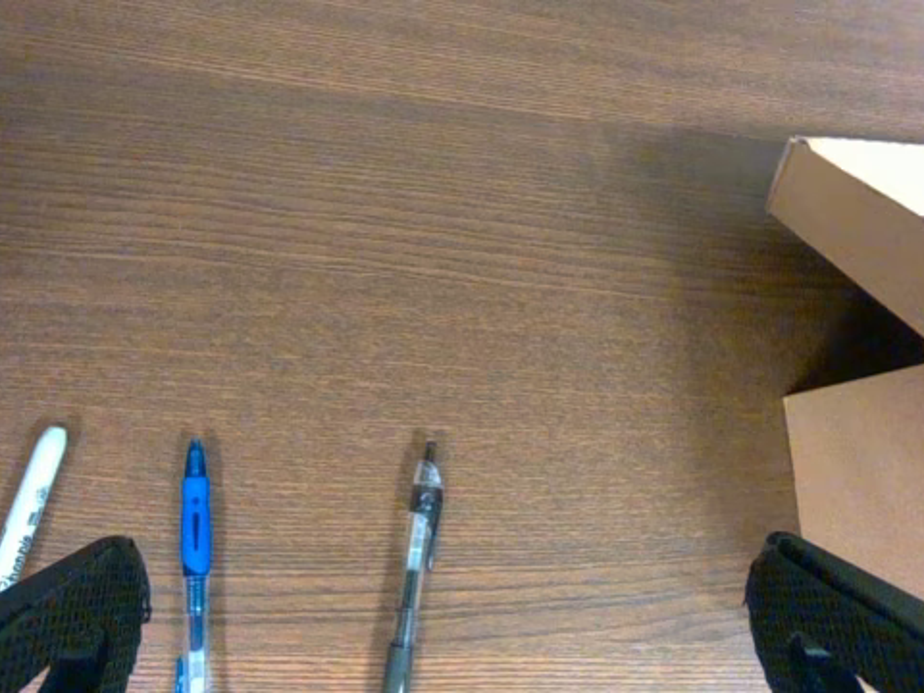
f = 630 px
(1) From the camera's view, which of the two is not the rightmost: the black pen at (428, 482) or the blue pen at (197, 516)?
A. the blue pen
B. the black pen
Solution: A
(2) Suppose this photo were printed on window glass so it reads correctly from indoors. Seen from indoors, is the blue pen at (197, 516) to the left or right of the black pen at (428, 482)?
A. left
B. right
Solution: A
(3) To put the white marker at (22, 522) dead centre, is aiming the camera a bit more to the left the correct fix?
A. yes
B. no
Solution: A
